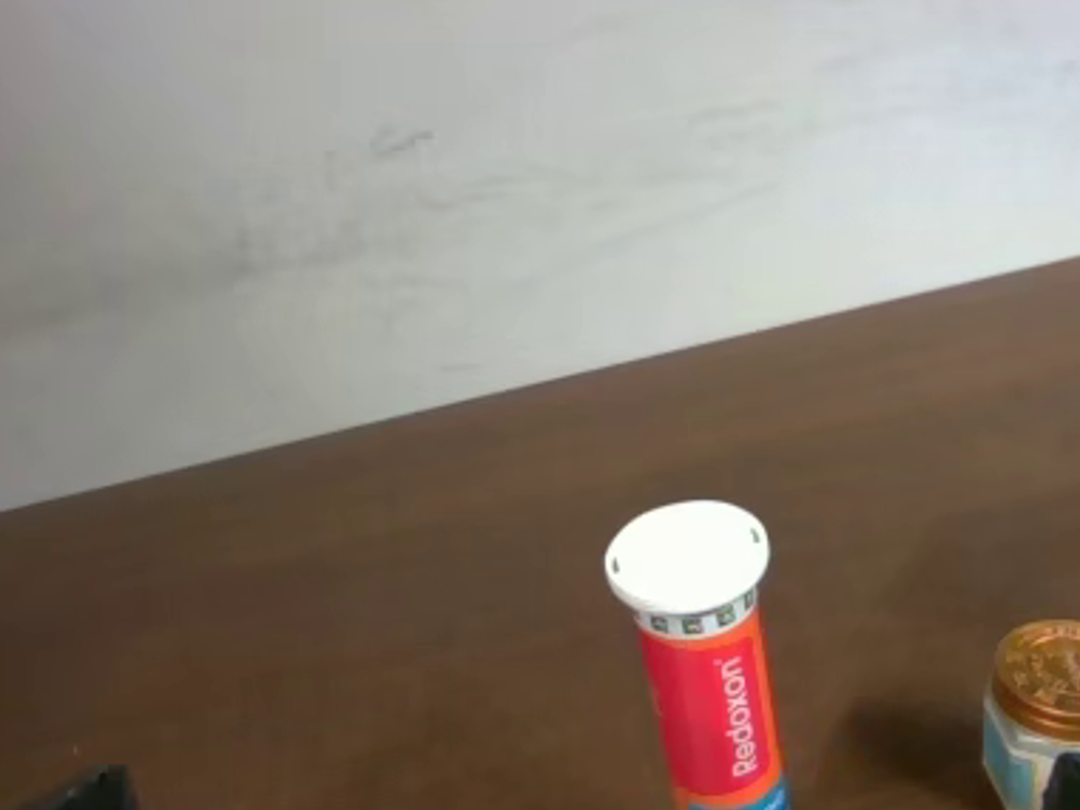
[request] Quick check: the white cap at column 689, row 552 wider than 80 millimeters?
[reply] No.
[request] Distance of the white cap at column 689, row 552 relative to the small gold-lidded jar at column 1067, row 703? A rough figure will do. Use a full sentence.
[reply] The Euclidean distance from the small gold-lidded jar at column 1067, row 703 to the white cap at column 689, row 552 measures 13 centimeters.
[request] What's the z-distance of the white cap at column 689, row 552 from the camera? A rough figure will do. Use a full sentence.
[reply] From the lens, the white cap at column 689, row 552 is about 18 centimeters away.
